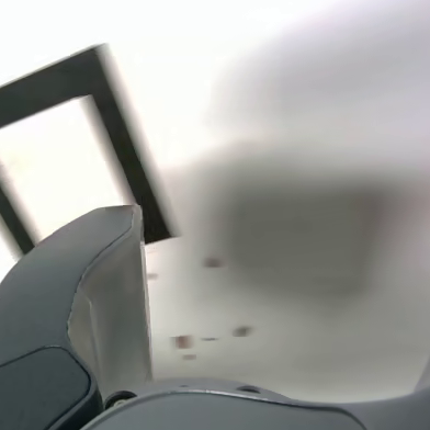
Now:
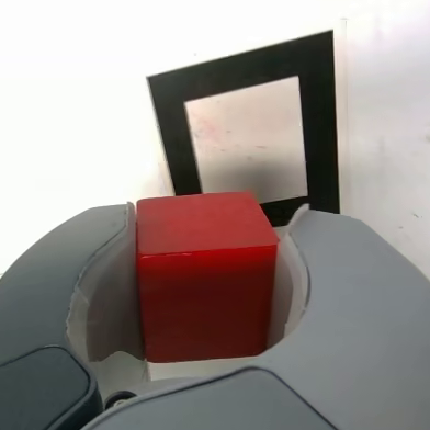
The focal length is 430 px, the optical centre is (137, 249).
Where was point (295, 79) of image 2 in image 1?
[88, 97]
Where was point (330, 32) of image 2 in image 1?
[105, 44]
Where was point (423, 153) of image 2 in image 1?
[245, 159]
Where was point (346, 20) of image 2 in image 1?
[116, 29]
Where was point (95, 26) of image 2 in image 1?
out of view
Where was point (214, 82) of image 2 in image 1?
[6, 111]
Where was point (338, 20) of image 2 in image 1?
[109, 30]
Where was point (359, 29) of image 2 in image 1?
[133, 37]
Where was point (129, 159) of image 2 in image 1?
out of view
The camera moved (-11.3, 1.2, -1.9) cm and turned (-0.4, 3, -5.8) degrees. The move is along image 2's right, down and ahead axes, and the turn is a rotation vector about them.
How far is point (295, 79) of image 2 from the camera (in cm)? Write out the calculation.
Match in image 1: (88, 97)
Lens distortion: small
Without the rotation = (88, 97) rotated by (0.4, -3, 5.8) degrees = (81, 87)
Shift in x = 81 - 295 = -214 px
Pixels from centre = 81 - 137 = -56 px
Depth = (focal length * move right - pixels from centre * move ahead) / shift = (430 * (-11.3) - (-56) * (-1.9)) / (-214) = (-4859 - 106.4) / (-214) = -4965.4 / (-214) = 23.2 cm
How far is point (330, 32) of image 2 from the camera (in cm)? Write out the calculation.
Match in image 1: (105, 44)
Lens distortion: small
Without the rotation = (105, 44) rotated by (0.4, -3, 5.8) degrees = (103, 36)
Shift in x = 103 - 330 = -227 px
Pixels from centre = 103 - 137 = -34 px
Depth = (focal length * move right - pixels from centre * move ahead) / shift = (430 * (-11.3) - (-34) * (-1.9)) / (-227) = (-4859 - 64.6) / (-227) = -4923.6 / (-227) = 21.7 cm
